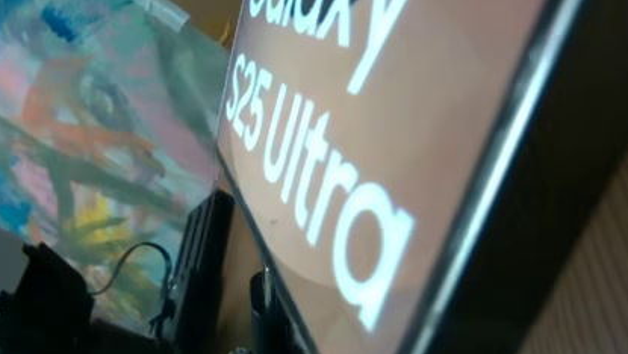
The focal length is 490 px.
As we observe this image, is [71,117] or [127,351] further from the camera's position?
[71,117]

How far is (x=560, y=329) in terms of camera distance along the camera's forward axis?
0.181 m

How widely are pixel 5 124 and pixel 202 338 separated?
2.790 feet

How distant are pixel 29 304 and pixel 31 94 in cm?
76.2

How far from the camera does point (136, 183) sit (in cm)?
108.3

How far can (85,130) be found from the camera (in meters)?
0.983

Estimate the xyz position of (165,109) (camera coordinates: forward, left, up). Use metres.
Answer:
(0.931, 0.287, 0.130)

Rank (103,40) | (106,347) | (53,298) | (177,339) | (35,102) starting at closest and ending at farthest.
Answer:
(53,298) < (106,347) < (177,339) < (103,40) < (35,102)

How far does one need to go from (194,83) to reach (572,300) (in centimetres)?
79.5

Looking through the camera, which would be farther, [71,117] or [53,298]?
[71,117]

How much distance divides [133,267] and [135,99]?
0.603 meters

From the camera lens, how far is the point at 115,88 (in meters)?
0.902

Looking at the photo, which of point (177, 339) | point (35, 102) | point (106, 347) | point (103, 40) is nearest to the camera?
point (106, 347)

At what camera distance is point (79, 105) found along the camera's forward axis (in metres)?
0.937

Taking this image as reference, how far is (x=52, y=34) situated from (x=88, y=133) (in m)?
0.224

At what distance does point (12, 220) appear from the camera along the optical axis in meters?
1.204

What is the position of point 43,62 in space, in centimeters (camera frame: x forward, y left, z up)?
(87.1, 50.2, 21.3)

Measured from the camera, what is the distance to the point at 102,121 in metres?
0.961

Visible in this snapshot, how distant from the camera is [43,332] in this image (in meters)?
0.311

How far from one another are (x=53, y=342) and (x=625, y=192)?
33.6 centimetres

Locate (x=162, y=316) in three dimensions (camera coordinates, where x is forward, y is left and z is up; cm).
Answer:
(41.6, 13.4, -12.4)

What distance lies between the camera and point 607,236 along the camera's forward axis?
0.614 feet
